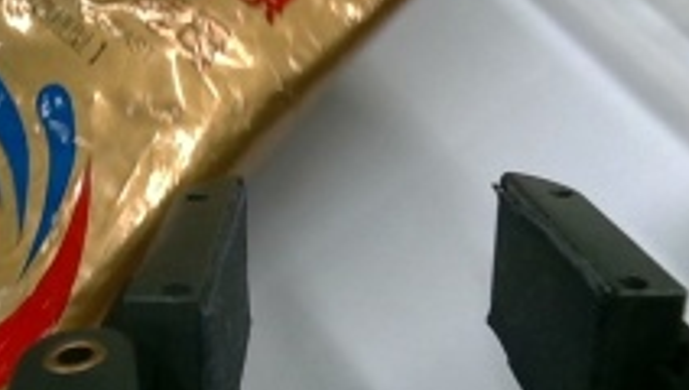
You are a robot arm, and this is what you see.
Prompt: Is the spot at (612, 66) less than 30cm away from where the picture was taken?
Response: Yep.

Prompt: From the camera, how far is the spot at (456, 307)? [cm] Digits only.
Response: 15

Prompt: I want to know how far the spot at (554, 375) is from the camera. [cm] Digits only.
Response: 9

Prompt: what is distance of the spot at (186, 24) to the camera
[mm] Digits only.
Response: 124

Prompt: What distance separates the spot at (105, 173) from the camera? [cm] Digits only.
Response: 12

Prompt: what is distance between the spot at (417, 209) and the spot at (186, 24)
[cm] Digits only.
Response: 7

